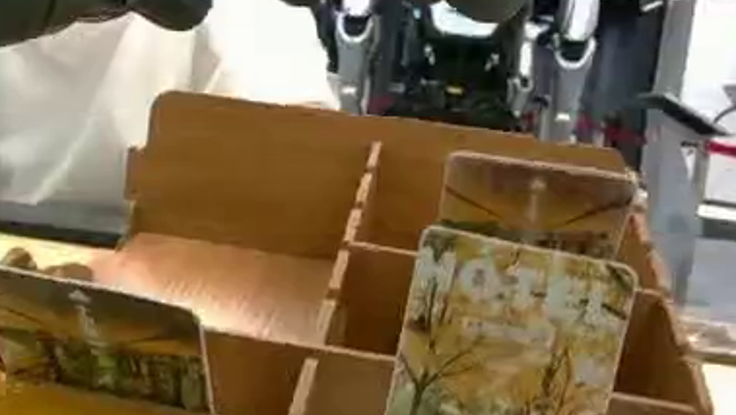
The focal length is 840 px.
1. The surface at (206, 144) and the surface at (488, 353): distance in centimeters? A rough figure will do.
Around 16 cm
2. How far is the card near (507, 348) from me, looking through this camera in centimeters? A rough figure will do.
Around 21 cm
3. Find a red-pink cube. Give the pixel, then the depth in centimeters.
Not in view
